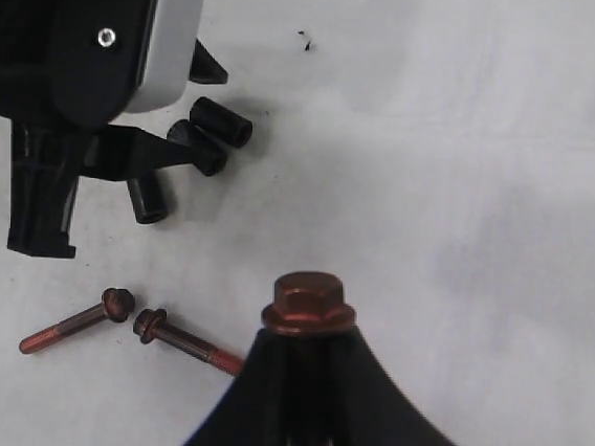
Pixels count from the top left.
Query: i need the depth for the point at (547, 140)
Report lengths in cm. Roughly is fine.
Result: 26 centimeters
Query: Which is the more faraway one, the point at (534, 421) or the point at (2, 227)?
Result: The point at (2, 227)
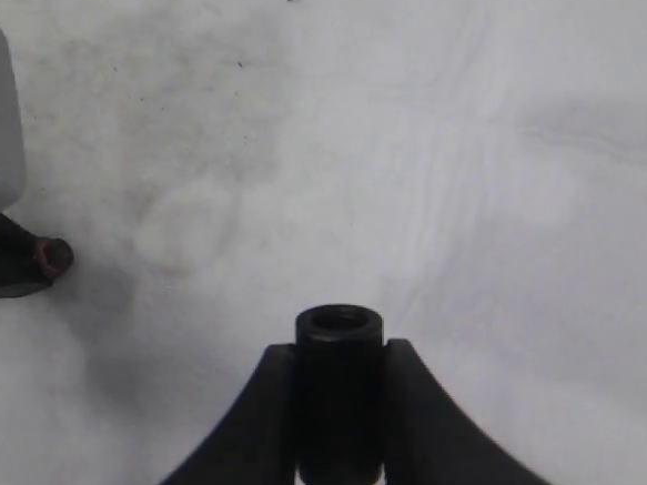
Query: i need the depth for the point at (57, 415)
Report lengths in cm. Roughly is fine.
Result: 27 centimeters
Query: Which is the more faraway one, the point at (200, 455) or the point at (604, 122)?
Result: The point at (604, 122)
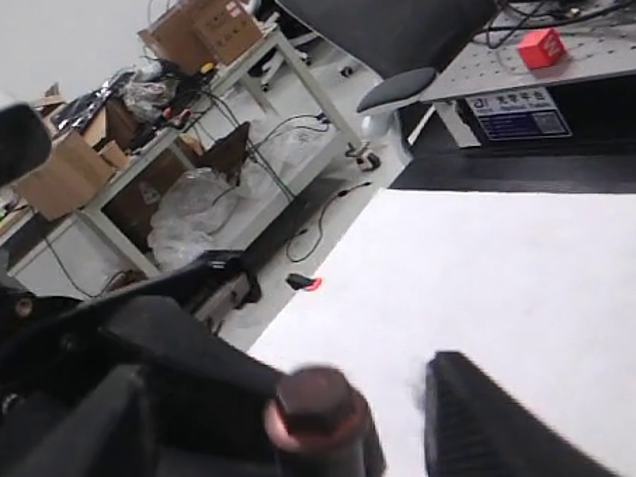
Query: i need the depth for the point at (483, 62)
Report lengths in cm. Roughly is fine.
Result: 90 centimeters
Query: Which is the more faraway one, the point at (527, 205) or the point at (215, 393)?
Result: The point at (527, 205)
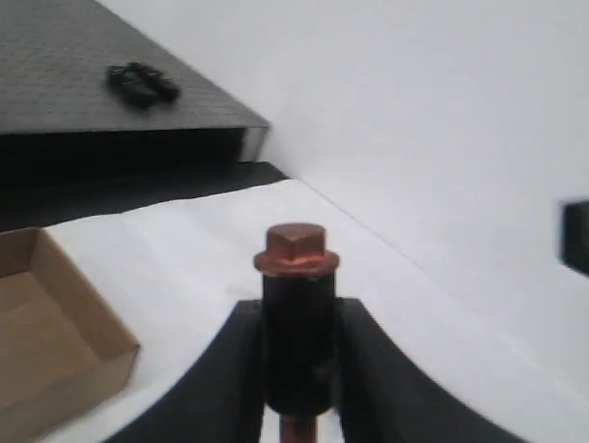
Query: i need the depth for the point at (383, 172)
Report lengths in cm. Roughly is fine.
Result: 72 centimeters
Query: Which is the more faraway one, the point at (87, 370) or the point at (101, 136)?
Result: The point at (101, 136)
